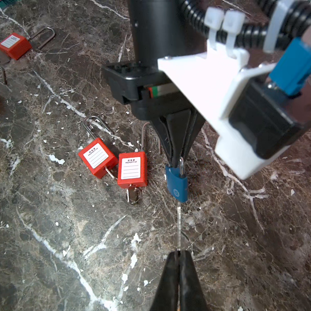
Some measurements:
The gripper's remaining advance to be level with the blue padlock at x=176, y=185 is 11.2 cm.
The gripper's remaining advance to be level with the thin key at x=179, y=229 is 10.8 cm.
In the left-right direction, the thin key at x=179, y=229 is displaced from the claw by 0.5 cm right.
